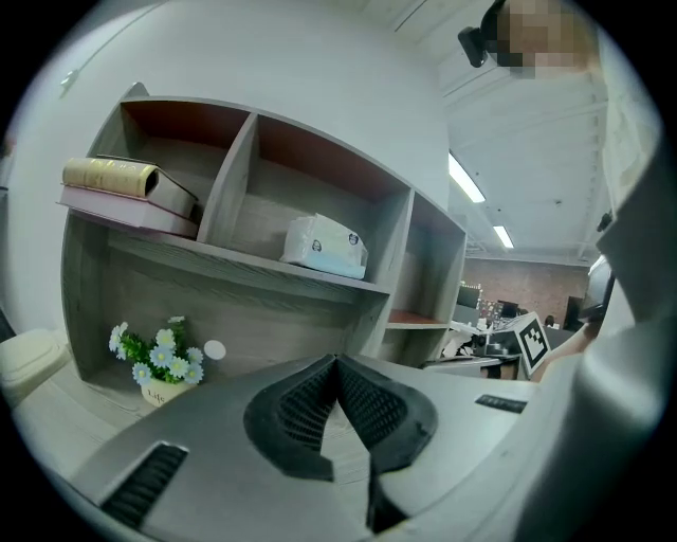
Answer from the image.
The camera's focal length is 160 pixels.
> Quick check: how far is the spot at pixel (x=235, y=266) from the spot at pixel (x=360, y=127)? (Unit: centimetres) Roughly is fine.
roughly 49 cm
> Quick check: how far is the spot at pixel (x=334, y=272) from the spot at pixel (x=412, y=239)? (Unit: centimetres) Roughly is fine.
roughly 33 cm
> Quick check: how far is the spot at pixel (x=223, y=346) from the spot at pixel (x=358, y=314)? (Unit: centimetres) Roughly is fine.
roughly 31 cm
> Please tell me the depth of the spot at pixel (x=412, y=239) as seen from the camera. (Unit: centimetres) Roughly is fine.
roughly 47 cm
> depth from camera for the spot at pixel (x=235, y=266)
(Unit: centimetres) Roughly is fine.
roughly 27 cm
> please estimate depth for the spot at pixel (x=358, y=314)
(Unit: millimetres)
roughly 355 mm
